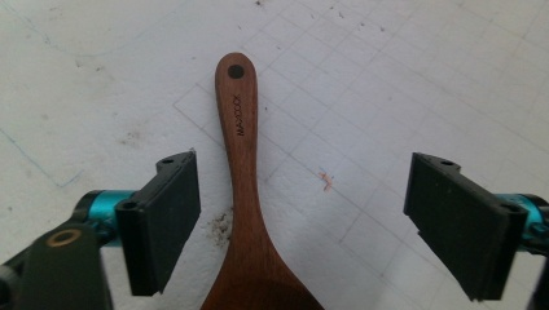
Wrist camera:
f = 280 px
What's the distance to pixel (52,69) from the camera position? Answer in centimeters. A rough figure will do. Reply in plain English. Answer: That's 17 cm.
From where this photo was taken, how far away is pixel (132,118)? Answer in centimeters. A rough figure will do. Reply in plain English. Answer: The camera is 16 cm from pixel (132,118).
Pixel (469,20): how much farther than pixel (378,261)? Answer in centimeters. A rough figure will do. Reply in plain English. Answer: Roughly 7 cm farther from the camera.
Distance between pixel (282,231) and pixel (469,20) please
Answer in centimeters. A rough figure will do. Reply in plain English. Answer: Looks like 20 cm.
